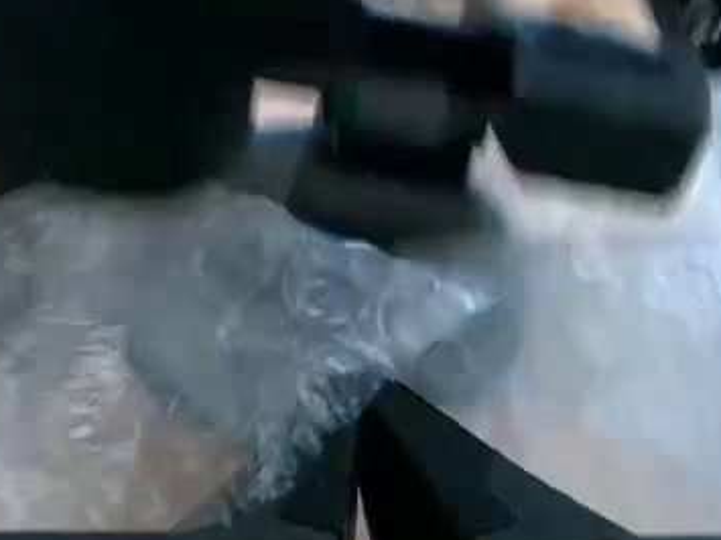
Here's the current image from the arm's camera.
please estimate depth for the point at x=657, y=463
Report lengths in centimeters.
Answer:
20.6 centimeters
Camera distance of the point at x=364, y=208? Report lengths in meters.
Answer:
0.130 meters
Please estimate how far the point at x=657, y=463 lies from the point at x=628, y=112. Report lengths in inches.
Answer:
5.5 inches
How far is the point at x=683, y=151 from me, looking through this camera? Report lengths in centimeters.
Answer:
10.9 centimeters
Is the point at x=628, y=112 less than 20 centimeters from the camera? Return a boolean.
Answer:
true
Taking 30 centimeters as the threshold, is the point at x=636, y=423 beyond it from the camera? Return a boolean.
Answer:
false
